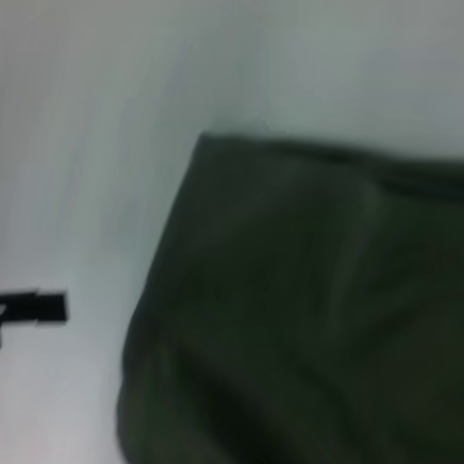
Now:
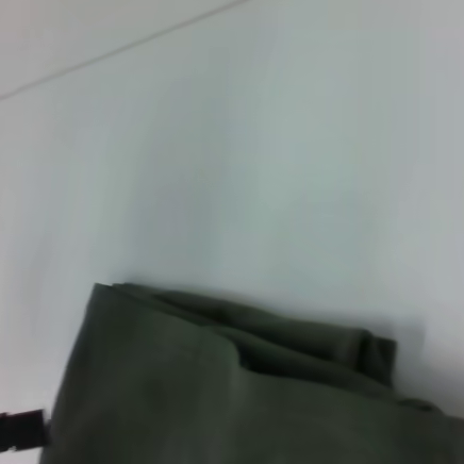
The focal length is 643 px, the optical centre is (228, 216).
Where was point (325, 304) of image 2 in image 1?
[461, 141]
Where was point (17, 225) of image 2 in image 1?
[121, 50]
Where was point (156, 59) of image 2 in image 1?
out of view
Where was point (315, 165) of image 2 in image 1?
out of view
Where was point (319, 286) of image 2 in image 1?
[457, 123]
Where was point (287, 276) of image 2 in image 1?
[421, 111]
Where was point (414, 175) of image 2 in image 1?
out of view
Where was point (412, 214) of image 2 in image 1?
out of view
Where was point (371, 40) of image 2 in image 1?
out of view
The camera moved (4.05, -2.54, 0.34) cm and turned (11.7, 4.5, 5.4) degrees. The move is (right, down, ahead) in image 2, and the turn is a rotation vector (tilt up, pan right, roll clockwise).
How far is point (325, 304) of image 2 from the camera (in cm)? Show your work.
Match in image 1: (461, 141)
Lens distortion: small
Corrected for the turn = (461, 141) rotated by (-11.7, -4.5, -5.4) degrees = (402, 254)
Disparity in x = 402 − 325 = 77 px
Pixels from centre = 402 − 228 = 174 px
Depth = (focal length × move right − pixels from centre × move ahead) ÷ disparity = (643 × 4.05 − 174 × 0.34) ÷ 77 = (2604.15 − 59.16) ÷ 77 = 2544.99 ÷ 77 = 33.1 cm
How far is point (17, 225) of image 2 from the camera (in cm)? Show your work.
Match in image 1: (121, 50)
Lens distortion: small
Corrected for the turn = (121, 50) rotated by (-11.7, -4.5, -5.4) degrees = (63, 196)
Disparity in x = 63 − 17 = 46 px
Pixels from centre = 63 − 228 = -165 px
Depth = (focal length × move right − pixels from centre × move ahead) ÷ disparity = (643 × 4.05 − (-165) × 0.34) ÷ 46 = (2604.15 − (-56.1)) ÷ 46 = 2660.25 ÷ 46 = 57.8 cm
